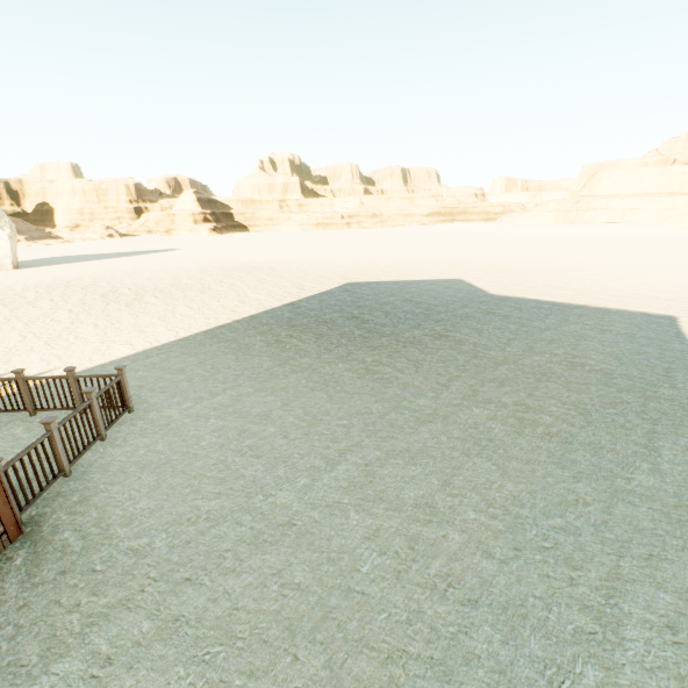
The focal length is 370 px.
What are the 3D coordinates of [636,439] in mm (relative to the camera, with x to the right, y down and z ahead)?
(4993, 1639, 6378)

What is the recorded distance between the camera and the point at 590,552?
4.31 m

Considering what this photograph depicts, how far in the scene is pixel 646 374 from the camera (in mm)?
8824

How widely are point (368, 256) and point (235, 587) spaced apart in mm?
32539

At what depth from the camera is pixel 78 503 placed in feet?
17.2

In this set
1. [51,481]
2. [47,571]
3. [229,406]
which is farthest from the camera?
[229,406]

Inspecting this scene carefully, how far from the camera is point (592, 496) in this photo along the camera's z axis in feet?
16.9

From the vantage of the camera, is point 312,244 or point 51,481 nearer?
point 51,481

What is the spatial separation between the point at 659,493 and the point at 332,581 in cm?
467

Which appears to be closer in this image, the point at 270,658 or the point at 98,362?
the point at 270,658

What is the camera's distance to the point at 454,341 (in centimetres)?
1144

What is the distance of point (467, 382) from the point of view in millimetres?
8639

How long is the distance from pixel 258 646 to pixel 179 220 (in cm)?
8648

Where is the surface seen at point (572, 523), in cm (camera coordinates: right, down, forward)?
(289, 227, 471)

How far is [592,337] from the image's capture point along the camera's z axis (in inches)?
450

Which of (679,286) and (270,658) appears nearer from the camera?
(270,658)

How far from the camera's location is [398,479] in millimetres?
5567

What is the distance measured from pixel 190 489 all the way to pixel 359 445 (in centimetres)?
274

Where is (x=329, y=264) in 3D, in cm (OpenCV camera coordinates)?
(-117, -634, 2966)

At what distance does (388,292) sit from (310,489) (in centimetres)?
1437

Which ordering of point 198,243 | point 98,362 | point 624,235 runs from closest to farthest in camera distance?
point 98,362
point 624,235
point 198,243

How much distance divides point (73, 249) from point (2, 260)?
23.8 meters

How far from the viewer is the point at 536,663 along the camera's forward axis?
3269 mm
